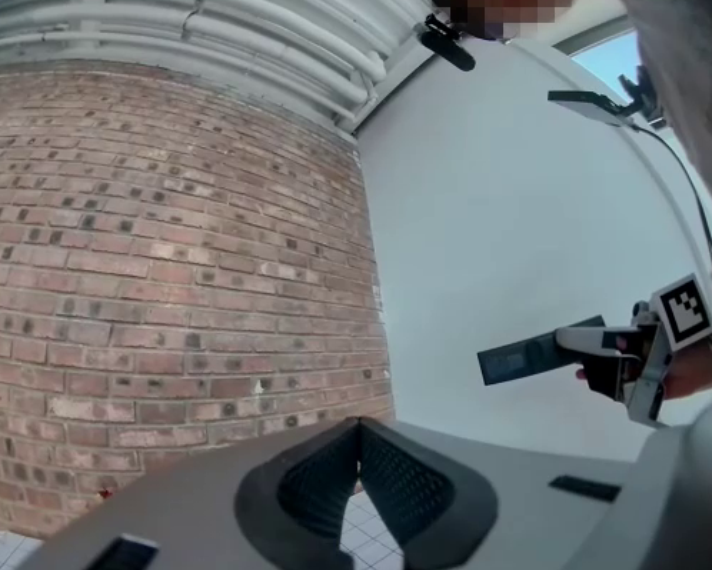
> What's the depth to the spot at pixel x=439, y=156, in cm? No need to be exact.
86
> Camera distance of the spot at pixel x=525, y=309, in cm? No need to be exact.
53
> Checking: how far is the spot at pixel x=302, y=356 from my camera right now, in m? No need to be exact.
0.63
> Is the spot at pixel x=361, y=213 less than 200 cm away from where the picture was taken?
yes
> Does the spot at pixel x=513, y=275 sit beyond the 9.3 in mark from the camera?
yes
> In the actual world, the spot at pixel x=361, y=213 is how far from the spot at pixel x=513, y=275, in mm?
764
